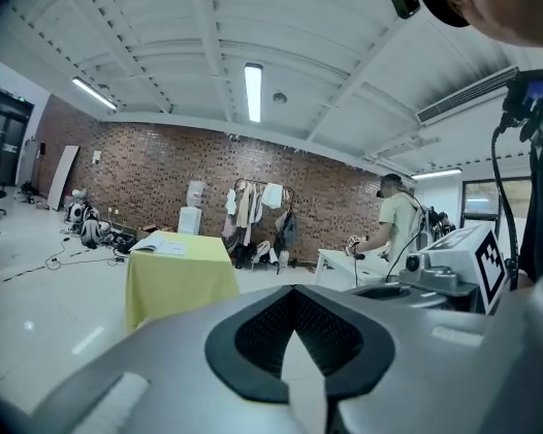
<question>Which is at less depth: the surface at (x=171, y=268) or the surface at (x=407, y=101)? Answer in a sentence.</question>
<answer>From the camera's viewpoint, the closer of the surface at (x=171, y=268) and the surface at (x=407, y=101) is the surface at (x=171, y=268).</answer>
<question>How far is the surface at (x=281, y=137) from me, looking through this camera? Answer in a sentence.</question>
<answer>The camera is separated from the surface at (x=281, y=137) by 2.99 m.</answer>
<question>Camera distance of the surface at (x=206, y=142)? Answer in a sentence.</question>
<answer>The picture puts the surface at (x=206, y=142) at a depth of 2.89 m.</answer>
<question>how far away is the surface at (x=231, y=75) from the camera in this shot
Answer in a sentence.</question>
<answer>The surface at (x=231, y=75) appears at a camera distance of 1.78 m.</answer>
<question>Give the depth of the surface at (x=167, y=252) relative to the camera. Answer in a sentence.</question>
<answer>The surface at (x=167, y=252) lies at roughly 0.86 m from the camera.</answer>
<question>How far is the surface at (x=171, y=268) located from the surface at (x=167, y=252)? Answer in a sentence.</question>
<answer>The estimated distance from the surface at (x=167, y=252) to the surface at (x=171, y=268) is 0.10 m.</answer>
